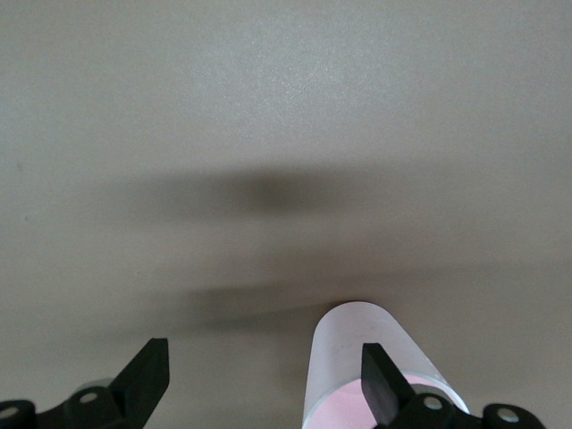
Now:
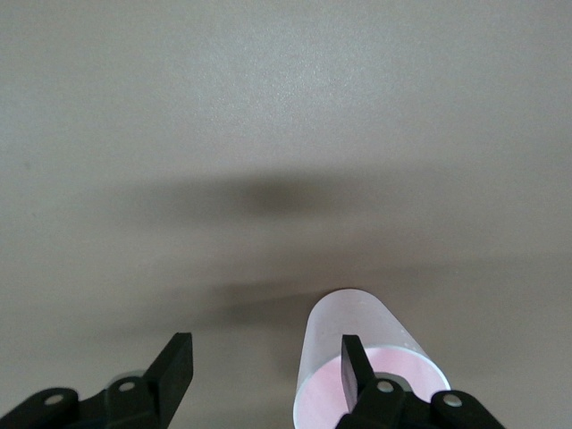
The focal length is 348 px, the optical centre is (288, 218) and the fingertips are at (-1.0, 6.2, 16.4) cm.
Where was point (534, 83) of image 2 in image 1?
[562, 82]
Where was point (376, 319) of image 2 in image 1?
[391, 337]
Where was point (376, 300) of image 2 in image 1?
[388, 315]
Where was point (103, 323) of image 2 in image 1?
[95, 328]
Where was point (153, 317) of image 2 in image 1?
[147, 322]
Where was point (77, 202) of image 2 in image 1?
[72, 205]
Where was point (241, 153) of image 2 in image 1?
[247, 155]
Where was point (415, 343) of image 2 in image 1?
[428, 364]
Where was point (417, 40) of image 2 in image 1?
[438, 35]
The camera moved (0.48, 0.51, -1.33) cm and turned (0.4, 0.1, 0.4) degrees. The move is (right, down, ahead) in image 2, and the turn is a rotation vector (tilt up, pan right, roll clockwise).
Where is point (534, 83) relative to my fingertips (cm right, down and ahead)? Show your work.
In image 1: (562, 82)
Lens distortion: small
With the camera's turn undone = (562, 82) rotated by (-0.4, -0.1, -0.4) degrees = (559, 83)
Disparity in x = 559 − 534 = 25 px
Pixels from centre = 559 − 288 = 271 px
Depth = (focal length × move right − pixels from centre × move ahead) ÷ disparity = (348 × 0.48 − 271 × (-1.33)) ÷ 25 = (167.04 − (-360.43)) ÷ 25 = 527.47 ÷ 25 = 21.1 cm
Right of the camera ≈ 15.1 cm
Down from the camera ≈ -8.3 cm
From the fingertips = (right, down, depth) − fingertips = (15.1, -8.3, 21.1) − (-1.0, 6.2, 16.4) = (16.1, -14.5, 4.7) cm
Between the fingers? no
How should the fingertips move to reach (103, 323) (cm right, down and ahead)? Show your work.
In image 1: (95, 328)
Lens distortion: small
With the camera's turn undone = (95, 328) rotated by (-0.4, -0.1, -0.4) degrees = (95, 332)
Disparity in y = 332 − 323 = 9 px, too small to triangulate
Depth ≈ 24.3 cm
Right of the camera ≈ -13.1 cm
Down from the camera ≈ 7.4 cm
From the fingertips = (right, down, depth) − fingertips = (-13.1, 7.4, 24.3) − (-1.0, 6.2, 16.4) = (-12.1, 1.2, 7.9) cm
Between the fingers? no
